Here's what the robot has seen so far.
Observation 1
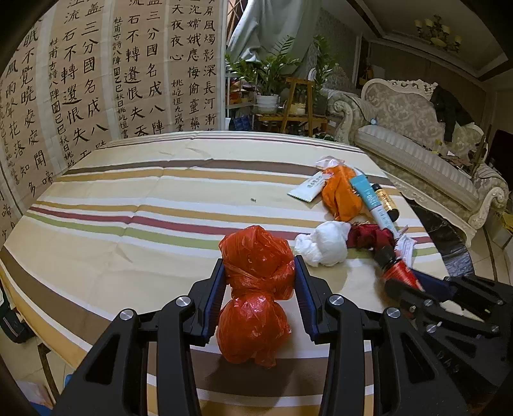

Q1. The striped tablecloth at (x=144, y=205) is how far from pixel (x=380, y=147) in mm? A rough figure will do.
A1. 1643 mm

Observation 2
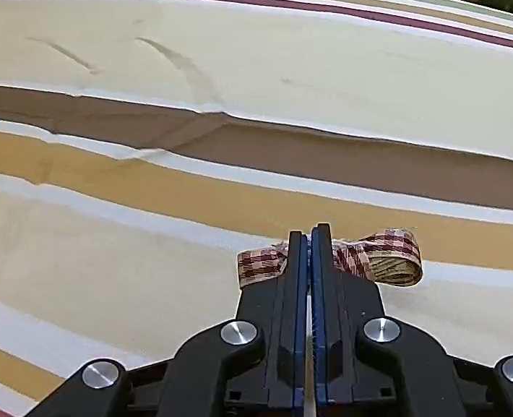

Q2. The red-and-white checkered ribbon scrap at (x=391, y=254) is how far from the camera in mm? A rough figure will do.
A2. 127 mm

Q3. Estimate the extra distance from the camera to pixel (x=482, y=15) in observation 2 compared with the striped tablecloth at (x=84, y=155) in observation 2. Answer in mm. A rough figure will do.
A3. 89 mm

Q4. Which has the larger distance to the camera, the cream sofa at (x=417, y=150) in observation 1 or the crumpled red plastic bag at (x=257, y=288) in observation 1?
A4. the cream sofa

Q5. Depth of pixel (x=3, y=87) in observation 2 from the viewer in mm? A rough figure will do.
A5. 227 mm

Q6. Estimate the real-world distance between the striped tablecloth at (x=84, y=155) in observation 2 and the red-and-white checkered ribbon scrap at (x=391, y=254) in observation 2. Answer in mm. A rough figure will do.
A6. 144 mm

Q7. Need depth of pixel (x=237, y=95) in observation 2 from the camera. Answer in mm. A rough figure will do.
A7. 221 mm

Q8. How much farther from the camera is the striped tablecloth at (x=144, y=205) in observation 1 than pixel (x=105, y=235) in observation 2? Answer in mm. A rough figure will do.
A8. 54 mm

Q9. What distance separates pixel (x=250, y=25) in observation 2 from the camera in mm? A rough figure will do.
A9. 262 mm

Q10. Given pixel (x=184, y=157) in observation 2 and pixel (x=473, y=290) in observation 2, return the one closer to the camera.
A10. pixel (x=473, y=290) in observation 2

